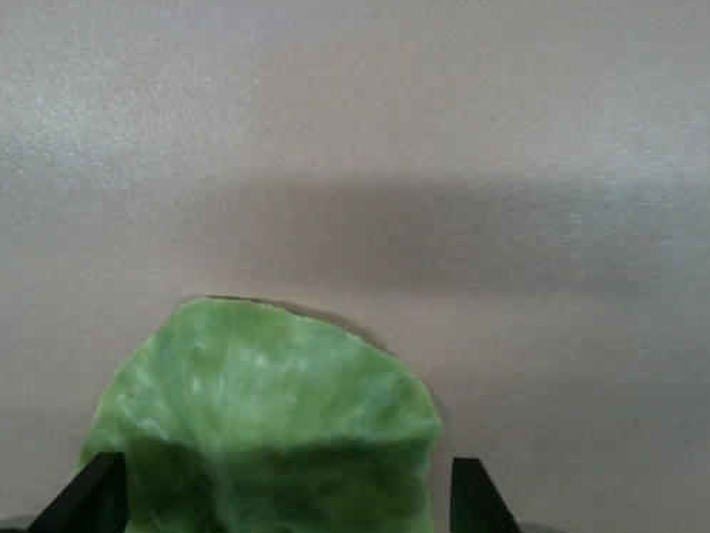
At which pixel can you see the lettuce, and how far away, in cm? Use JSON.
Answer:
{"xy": [270, 462], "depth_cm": 14.2}

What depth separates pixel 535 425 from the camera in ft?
0.518

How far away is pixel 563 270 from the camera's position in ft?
0.501

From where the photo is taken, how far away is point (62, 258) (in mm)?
143

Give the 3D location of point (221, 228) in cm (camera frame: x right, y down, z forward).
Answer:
(-3.5, -1.0, 14.5)

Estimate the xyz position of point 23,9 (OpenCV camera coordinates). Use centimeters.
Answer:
(-8.3, -6.5, 13.4)

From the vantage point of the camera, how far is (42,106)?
138mm

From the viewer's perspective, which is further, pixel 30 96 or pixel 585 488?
pixel 585 488

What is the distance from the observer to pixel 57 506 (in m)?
0.115

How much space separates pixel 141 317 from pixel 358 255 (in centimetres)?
6.1

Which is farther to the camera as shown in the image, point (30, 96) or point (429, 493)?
point (429, 493)

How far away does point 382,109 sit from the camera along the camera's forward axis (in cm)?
14.4

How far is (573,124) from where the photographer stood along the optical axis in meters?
0.148

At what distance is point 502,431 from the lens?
157 mm

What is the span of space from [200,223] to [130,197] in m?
0.019

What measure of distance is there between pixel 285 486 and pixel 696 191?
0.135 metres

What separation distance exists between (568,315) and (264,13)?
0.372ft
